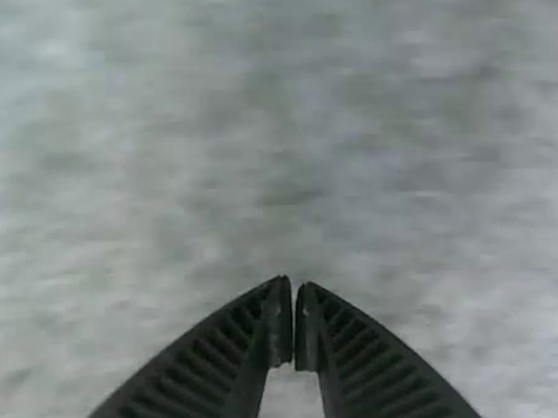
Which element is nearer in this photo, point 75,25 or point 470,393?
point 75,25

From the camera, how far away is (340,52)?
0.372ft

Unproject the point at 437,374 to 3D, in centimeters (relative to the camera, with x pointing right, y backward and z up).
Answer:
(2.7, -9.6, -2.9)

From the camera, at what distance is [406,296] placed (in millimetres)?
131

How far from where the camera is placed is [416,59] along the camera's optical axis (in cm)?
11.3

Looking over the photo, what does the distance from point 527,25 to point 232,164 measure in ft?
0.221

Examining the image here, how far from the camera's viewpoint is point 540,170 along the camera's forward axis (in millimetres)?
119

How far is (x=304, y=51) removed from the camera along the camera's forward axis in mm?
114

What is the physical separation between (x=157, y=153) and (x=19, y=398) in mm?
77

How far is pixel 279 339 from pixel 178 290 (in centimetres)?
3.2

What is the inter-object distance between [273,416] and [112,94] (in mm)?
88

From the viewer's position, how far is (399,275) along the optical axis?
0.424 ft

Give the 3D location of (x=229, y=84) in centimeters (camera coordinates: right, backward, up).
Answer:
(-1.0, -11.8, 2.6)

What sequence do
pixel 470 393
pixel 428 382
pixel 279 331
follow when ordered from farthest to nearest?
pixel 470 393 > pixel 279 331 > pixel 428 382

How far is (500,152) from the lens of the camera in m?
0.118

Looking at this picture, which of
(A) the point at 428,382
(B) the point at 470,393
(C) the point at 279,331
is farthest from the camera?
(B) the point at 470,393

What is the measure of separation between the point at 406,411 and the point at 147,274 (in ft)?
0.231

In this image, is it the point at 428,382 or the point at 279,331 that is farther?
the point at 279,331

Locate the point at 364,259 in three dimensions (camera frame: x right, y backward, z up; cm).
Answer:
(2.0, -12.8, -1.2)

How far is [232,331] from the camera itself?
4.34 inches

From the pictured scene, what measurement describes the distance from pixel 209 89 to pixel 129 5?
0.073ft

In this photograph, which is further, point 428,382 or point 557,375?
point 557,375

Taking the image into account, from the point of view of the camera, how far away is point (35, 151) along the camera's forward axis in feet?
0.415
